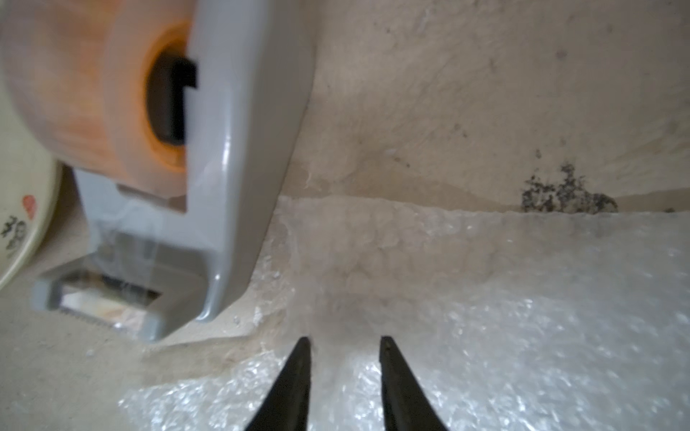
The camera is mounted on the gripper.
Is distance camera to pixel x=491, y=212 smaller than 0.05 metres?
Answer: no
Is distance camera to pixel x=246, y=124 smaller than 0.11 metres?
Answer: yes
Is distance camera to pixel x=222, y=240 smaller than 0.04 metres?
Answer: no
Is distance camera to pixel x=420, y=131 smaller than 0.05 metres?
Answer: no
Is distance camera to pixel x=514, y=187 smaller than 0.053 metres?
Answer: no
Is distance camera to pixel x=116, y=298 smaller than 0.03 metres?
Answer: no
